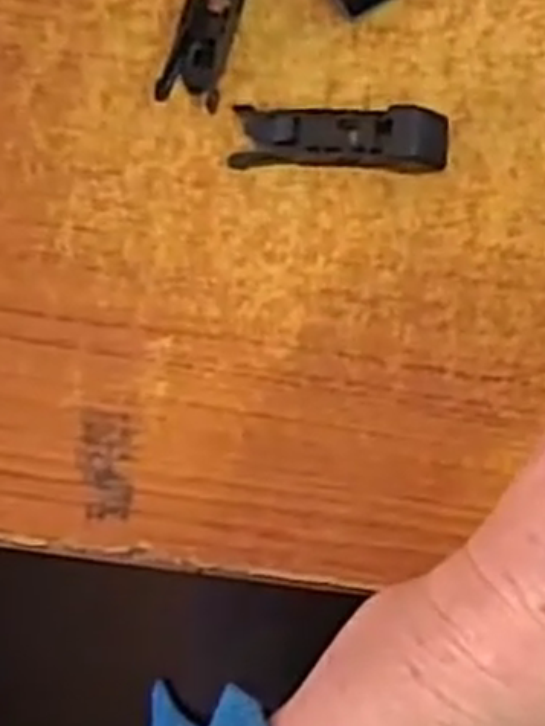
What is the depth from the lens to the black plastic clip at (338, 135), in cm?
36.3
